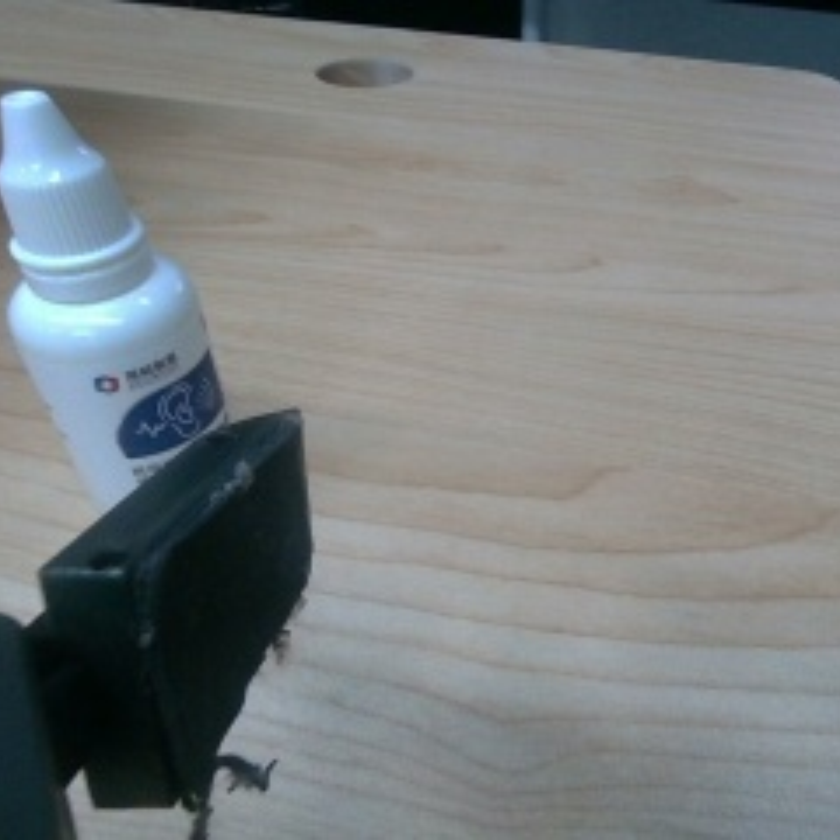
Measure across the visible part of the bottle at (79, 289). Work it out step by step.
Real size ~ 2.6 cm
Opposite edges: (11, 324), (155, 252)
Size in pixels = sqrt((155 - 11)**2 + (324 - 252)**2) = 161 px
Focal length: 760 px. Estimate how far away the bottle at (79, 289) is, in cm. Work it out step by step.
Depth = focal length * real size / size in pixels = 760 * 2.6 / 161 = 12.3 cm
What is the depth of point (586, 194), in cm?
29.5
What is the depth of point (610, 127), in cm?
35.1
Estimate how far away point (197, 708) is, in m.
0.069
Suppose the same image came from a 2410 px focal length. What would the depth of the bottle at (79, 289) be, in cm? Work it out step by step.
Depth = focal length * real size / size in pixels = 2410 * 2.6 / 161 = 38.9 cm
